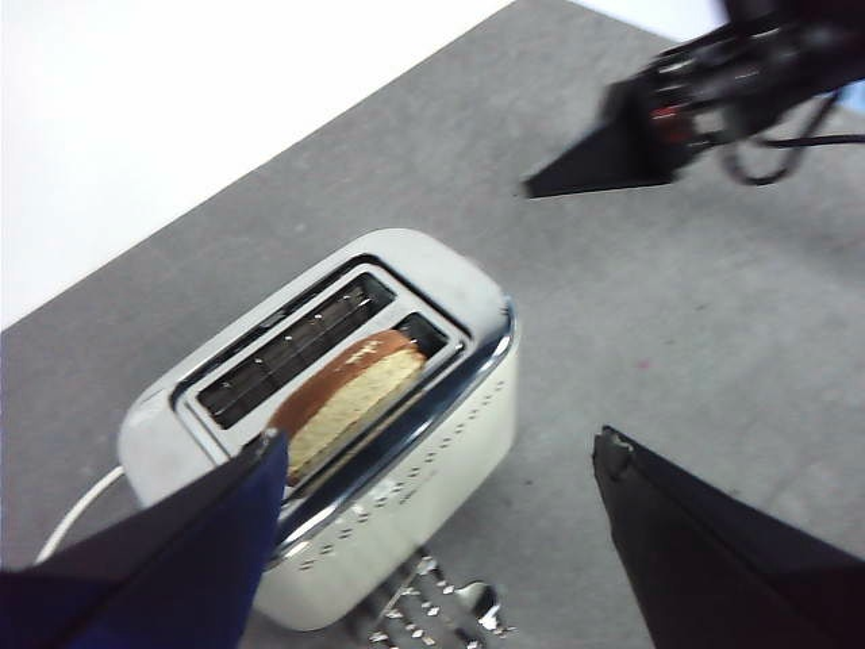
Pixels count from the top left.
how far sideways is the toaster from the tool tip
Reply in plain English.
The left/right displacement of the toaster relative to the tool tip is 3.9 centimetres left.
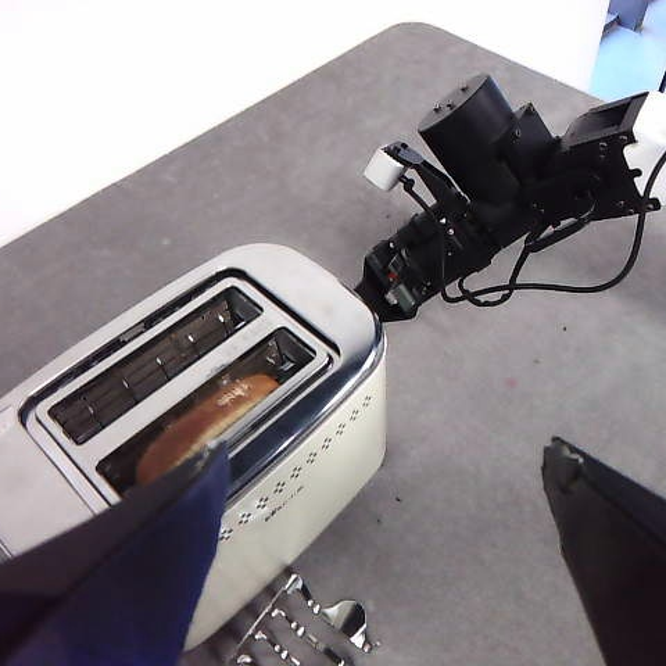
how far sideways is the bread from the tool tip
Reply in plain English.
The left/right displacement of the bread relative to the tool tip is 9.7 centimetres left.
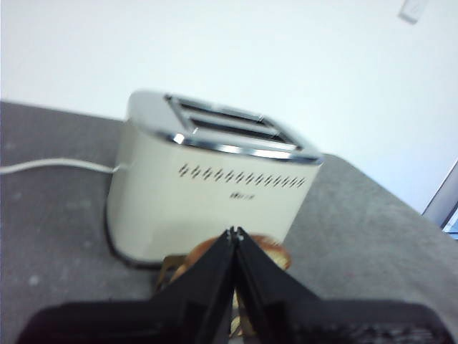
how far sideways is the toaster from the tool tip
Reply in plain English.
The left/right displacement of the toaster relative to the tool tip is 3.0 centimetres left.
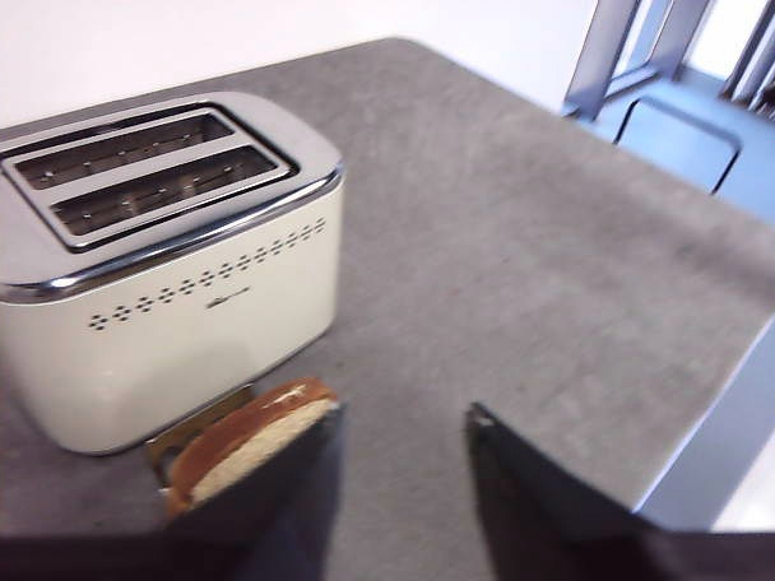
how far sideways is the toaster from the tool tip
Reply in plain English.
The left/right displacement of the toaster relative to the tool tip is 14.0 centimetres left.
